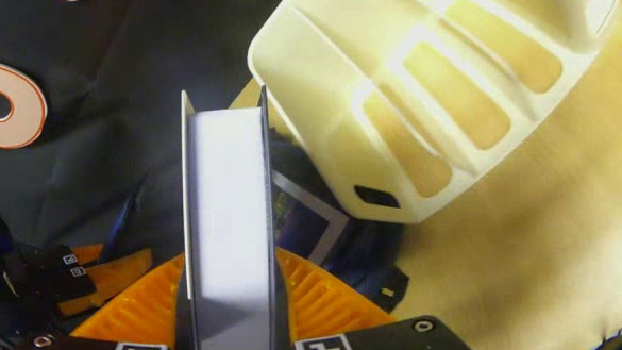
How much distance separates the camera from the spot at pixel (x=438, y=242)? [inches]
around 15.2 inches
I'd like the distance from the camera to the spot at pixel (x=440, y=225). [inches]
around 15.4 inches
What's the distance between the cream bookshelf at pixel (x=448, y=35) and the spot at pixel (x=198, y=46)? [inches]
around 15.9 inches
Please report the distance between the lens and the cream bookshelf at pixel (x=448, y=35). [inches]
around 14.9 inches
